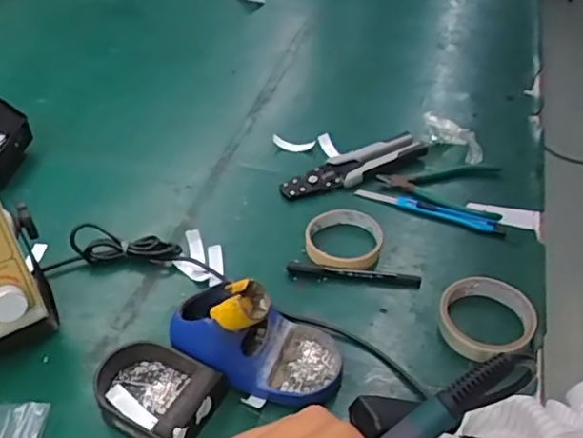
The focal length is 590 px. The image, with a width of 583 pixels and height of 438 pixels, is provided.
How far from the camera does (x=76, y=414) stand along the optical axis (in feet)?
1.663

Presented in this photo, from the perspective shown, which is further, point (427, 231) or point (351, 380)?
point (427, 231)

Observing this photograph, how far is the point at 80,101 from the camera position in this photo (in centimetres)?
84.4

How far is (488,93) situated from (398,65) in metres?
0.153

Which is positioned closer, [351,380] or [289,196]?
[351,380]

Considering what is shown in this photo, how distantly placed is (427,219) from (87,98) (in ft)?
1.667

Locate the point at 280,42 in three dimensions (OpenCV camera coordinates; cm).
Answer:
(-1.8, -29.8, 100.2)

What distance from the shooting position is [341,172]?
73.3cm

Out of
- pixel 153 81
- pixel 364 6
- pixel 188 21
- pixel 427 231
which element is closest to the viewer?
pixel 427 231

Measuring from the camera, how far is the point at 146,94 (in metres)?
0.878

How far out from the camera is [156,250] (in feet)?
2.074

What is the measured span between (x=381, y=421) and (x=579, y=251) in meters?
1.612

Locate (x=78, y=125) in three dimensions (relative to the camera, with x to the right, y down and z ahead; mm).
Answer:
(-283, -125, 791)

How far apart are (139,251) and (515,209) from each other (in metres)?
0.432

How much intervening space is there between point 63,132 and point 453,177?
510 millimetres

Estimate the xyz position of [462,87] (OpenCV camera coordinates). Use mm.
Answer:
(260, -200, 903)

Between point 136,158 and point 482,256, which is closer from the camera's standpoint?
point 482,256

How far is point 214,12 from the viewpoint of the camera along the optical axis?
106.3cm

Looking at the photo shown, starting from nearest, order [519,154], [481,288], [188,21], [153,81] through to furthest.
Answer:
[481,288] < [519,154] < [153,81] < [188,21]

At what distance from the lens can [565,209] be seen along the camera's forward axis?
171.5 centimetres

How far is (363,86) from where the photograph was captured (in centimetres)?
89.9

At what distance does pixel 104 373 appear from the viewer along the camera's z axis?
50.7 centimetres

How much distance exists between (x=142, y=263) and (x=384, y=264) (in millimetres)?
256
